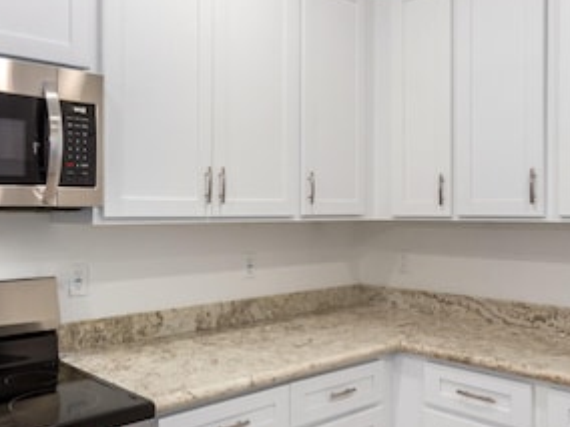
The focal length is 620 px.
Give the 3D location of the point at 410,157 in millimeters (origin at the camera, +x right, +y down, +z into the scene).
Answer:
(526, -244, 2772)

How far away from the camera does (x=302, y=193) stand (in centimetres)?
254

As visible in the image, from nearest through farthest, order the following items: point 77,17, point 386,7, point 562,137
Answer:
1. point 77,17
2. point 562,137
3. point 386,7

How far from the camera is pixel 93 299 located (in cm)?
221

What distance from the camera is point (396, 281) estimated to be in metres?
3.27

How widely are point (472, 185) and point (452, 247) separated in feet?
1.86

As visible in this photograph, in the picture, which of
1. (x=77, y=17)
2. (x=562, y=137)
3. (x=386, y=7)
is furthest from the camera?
(x=386, y=7)

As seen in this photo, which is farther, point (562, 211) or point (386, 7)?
point (386, 7)

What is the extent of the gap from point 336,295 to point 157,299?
1104mm

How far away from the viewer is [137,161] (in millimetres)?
1960

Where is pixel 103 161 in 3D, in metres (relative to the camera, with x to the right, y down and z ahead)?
(-0.55, -0.16, 1.82)

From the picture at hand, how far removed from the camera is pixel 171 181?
206 centimetres

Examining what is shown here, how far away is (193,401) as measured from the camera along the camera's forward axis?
1.73 metres

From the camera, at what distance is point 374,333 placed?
8.55 ft

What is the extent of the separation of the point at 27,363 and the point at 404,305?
1929 millimetres

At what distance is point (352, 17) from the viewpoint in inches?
109

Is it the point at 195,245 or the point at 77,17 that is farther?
the point at 195,245

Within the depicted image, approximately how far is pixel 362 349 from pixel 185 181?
2.92 ft

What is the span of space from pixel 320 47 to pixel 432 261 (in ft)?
3.95

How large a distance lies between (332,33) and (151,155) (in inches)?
42.6

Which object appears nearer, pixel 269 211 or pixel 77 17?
pixel 77 17

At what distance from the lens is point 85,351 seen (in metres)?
2.14

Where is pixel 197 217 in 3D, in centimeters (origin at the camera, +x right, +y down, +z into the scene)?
(-31, 1, 213)
